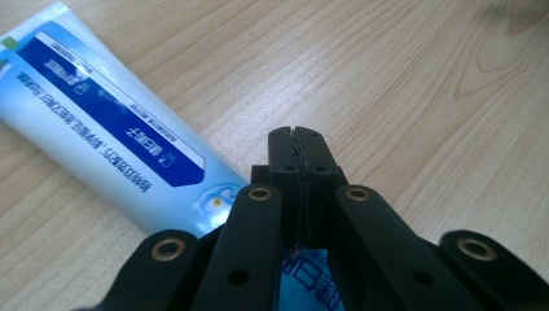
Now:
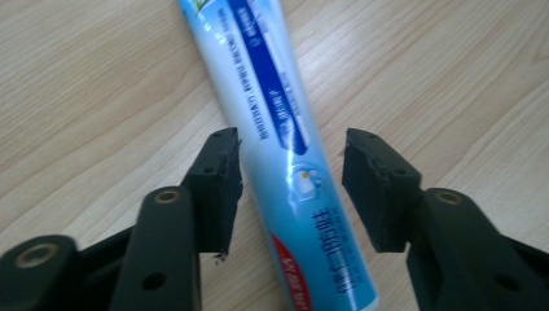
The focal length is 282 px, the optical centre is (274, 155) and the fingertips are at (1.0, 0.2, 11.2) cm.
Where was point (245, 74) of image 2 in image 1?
[86, 130]
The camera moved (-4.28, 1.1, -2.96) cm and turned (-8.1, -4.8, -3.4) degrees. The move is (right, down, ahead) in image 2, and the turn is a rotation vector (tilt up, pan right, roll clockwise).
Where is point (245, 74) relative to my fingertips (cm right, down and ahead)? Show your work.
In image 1: (86, 130)
Lens distortion: small
Without the rotation = (86, 130) rotated by (8.1, 4.8, 3.4) degrees = (117, 81)
Parallax in x = 117 - 245 = -128 px
Pixels from centre = 117 - 274 = -157 px
Depth = (focal length * move right - pixels from centre * move ahead) / parallax = (282 * (-4.28) - (-157) * (-2.96)) / (-128) = (-1206.96 - 464.72) / (-128) = -1671.68 / (-128) = 13.1 cm
Right of the camera = (x - centre x) * depth / focal length = (245 - 274) * 13.1 / 282 = -1.3 cm
Down from the camera = (y - centre y) * depth / focal length = (74 - 155) * 13.1 / 282 = -3.8 cm
Offset = (right, down, depth) - fingertips = (-1.3, -3.8, 13.1) - (1.0, 0.2, 11.2) = (-2.3, -4.0, 1.9) cm
If I closed now, would that point be between the fingertips? no
